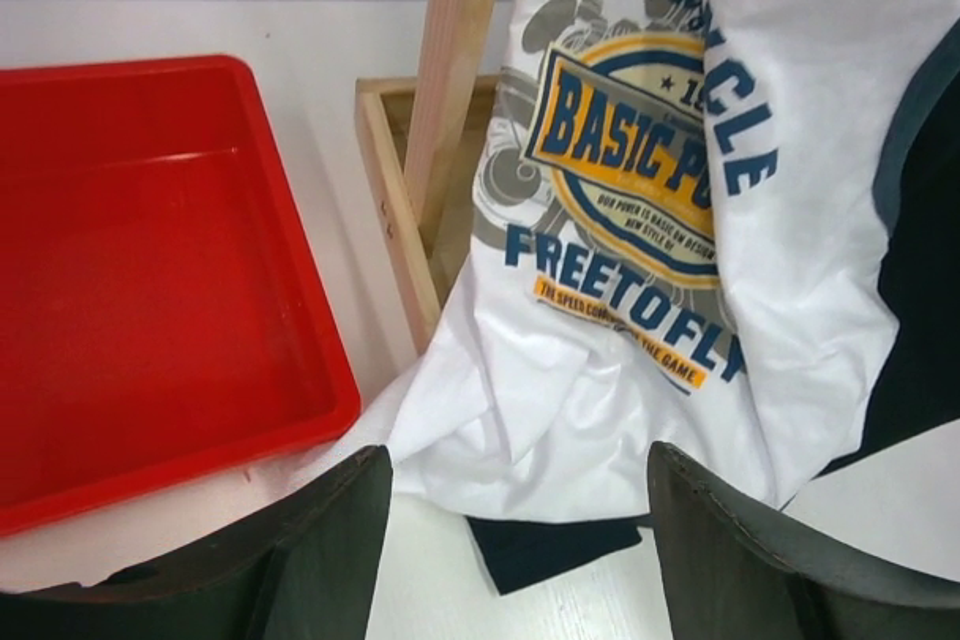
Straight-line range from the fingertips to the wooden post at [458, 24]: 0.245 m.
